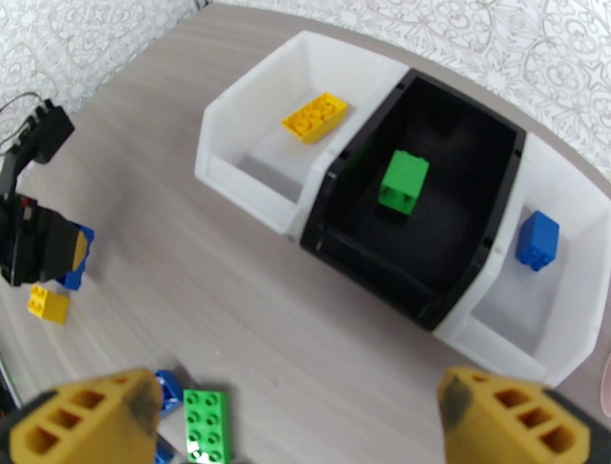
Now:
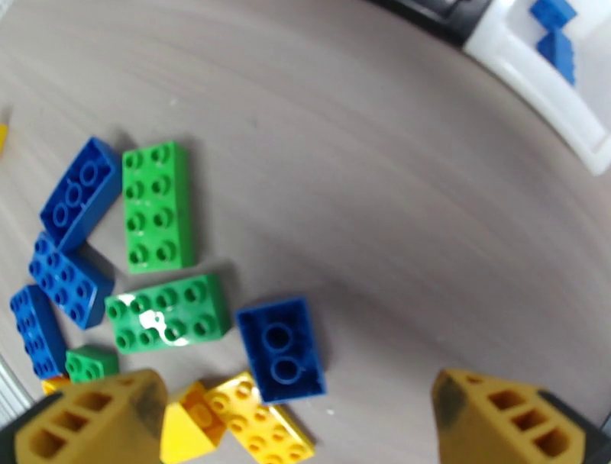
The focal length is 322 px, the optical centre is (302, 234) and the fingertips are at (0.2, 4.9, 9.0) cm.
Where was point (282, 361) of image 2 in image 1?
out of view
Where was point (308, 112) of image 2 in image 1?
[314, 380]
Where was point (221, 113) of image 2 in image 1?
[251, 370]
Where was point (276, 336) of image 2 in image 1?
out of view
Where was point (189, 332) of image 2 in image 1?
out of view
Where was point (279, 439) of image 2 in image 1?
out of view
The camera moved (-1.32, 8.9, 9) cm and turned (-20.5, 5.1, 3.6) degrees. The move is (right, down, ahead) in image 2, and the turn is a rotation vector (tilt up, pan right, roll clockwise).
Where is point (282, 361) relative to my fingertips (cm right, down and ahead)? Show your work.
Match in image 1: out of view, so can't triangulate
Depth ≈ 14.2 cm
Right of the camera ≈ -0.9 cm
Down from the camera ≈ 6.0 cm
Offset = (right, down, depth) - fingertips = (-0.9, 6.0, 14.2) - (0.2, 4.9, 9.0) = (-1.1, 1.1, 5.2) cm
Between the fingers? no
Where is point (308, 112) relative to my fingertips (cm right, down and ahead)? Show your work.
Match in image 1: (314, 380)
Lens distortion: too large to triangulate
Depth ≈ 16.2 cm
Right of the camera ≈ 0.3 cm
Down from the camera ≈ -6.5 cm
Offset = (right, down, depth) - fingertips = (0.3, -6.5, 16.2) - (0.2, 4.9, 9.0) = (0.1, -11.4, 7.2) cm
Between the fingers? no
